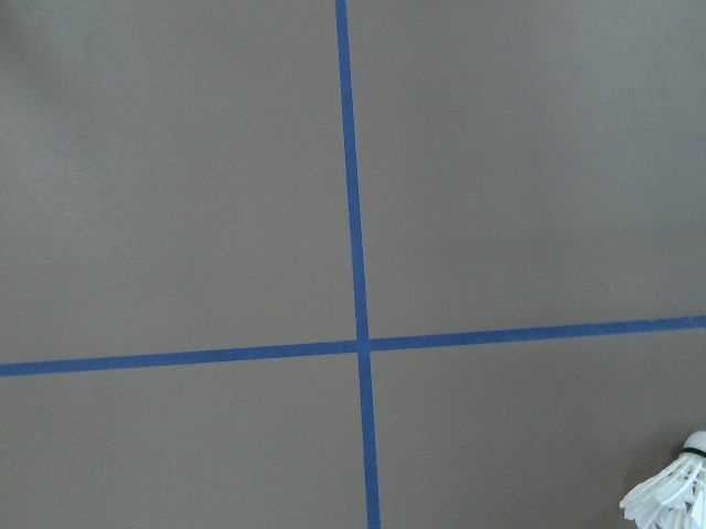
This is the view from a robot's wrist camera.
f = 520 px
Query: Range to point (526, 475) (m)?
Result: 0.408 metres.
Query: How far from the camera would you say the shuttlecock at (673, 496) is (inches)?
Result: 14.3 inches.
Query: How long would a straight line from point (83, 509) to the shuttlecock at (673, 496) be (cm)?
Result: 44.3 centimetres.
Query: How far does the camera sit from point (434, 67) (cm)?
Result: 47.0 centimetres.
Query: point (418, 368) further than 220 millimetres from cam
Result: Yep.
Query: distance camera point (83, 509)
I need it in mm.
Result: 410 millimetres.
